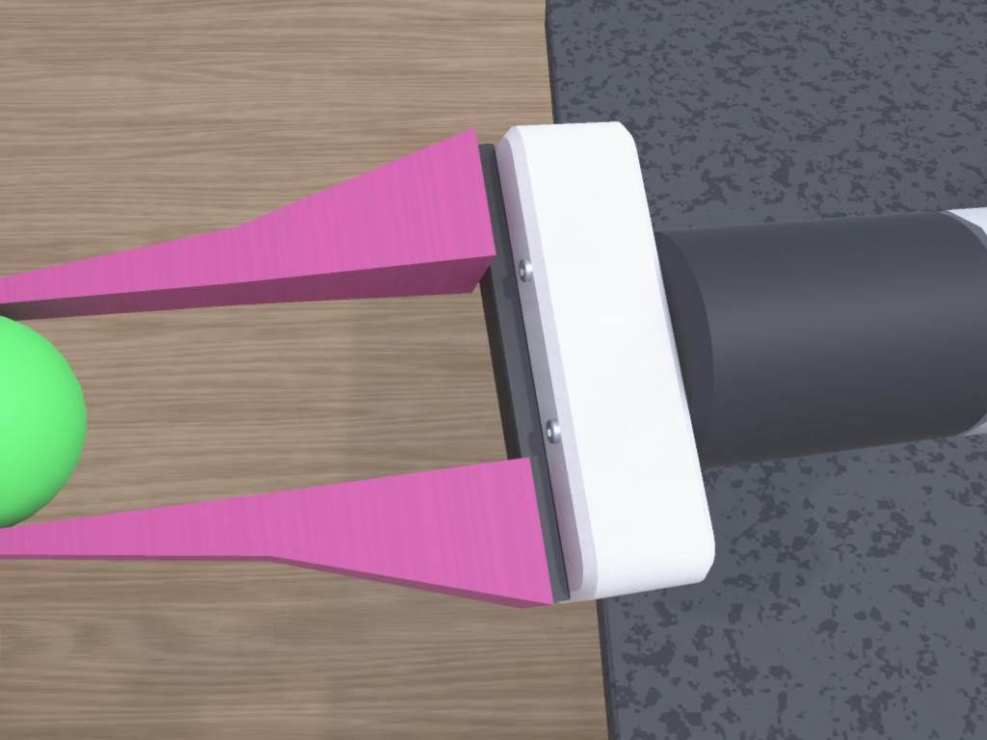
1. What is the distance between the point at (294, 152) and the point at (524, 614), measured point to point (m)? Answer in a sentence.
It's about 0.802 m.
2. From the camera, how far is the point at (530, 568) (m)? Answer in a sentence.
That's 0.202 m.
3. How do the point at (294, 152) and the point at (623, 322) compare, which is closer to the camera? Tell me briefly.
Should be the point at (623, 322).
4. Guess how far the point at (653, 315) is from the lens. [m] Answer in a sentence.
The camera is 0.214 m from the point at (653, 315).
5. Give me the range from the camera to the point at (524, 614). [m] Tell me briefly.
1.117 m, roughly.
